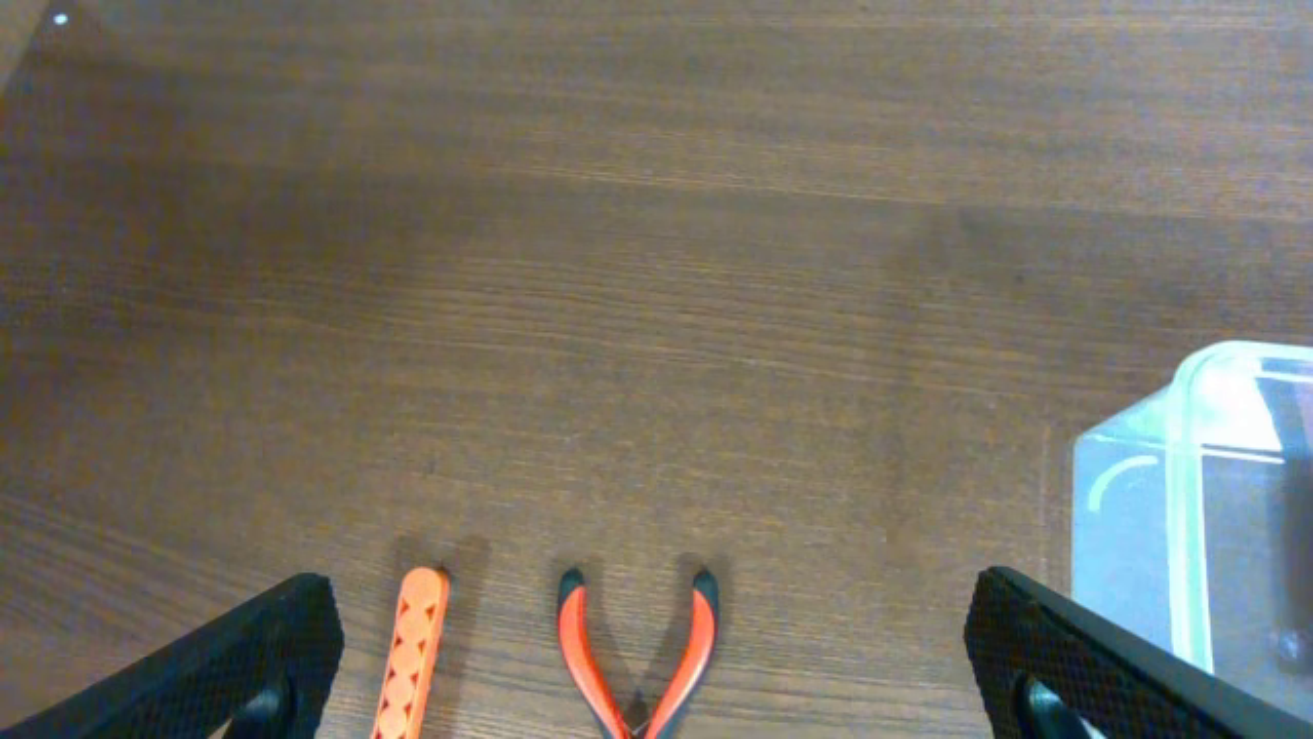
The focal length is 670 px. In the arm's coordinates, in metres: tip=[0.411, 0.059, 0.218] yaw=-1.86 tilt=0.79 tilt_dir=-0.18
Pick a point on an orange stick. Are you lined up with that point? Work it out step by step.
Orange stick: pixel (425, 586)
Where the gripper would land if it went straight down: (709, 602)
Error right in the picture: about -0.129 m
Error up in the picture: about 0.005 m
Picture right, in the arm's axes = (cos(yaw), sin(yaw)) = (cos(-1.86), sin(-1.86)) = (-0.285, -0.958)
Picture up, in the arm's axes = (-sin(yaw), cos(yaw)) = (0.958, -0.285)
Move = error right * picture right + error up * picture up = -0.129 * (-0.285, -0.958) + 0.005 * (0.958, -0.285) = (0.042, 0.122) m
New position = tip + move = (0.411, 0.059) + (0.042, 0.122) = (0.453, 0.181) m
Distance to move = sqrt(0.042^2 + 0.122^2) = 0.129 m
Lined up (within 0.02 m)? 0.129 >= 0.02, so no
